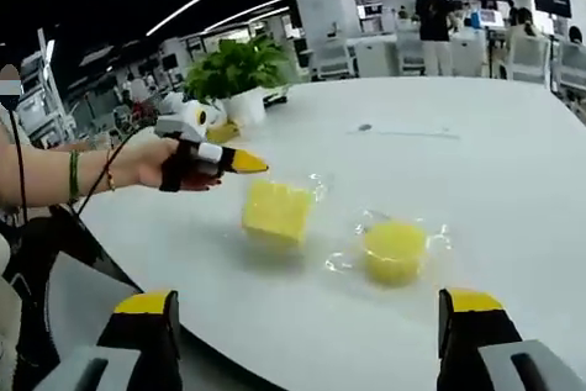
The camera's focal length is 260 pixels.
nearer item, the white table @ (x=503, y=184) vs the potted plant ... the white table
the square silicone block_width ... 9.4cm
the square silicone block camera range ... 36.7cm
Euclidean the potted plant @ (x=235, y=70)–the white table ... 76.9cm
